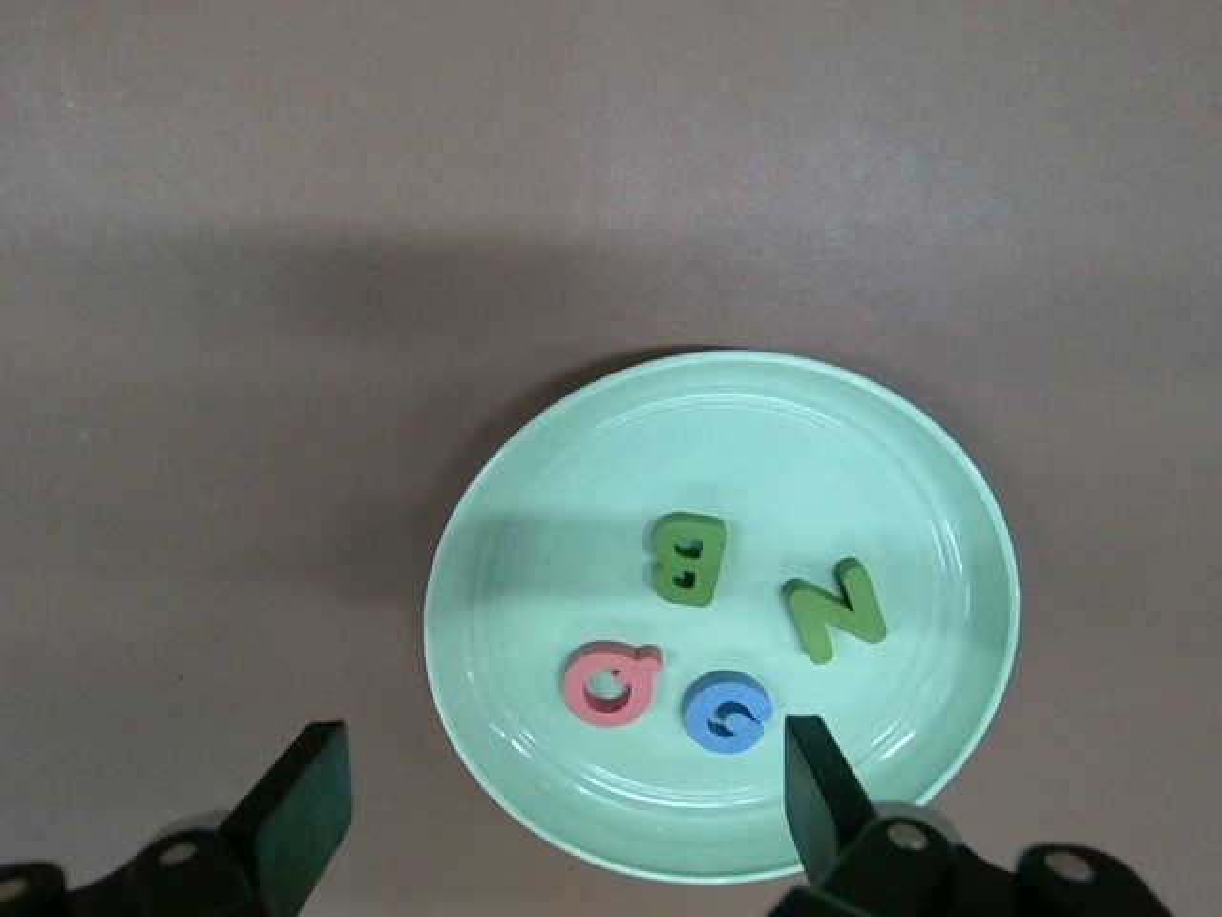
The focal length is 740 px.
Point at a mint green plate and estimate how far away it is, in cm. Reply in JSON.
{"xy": [821, 469], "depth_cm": 25.0}
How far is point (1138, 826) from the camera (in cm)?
29.4
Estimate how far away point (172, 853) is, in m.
0.102
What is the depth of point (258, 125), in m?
0.226
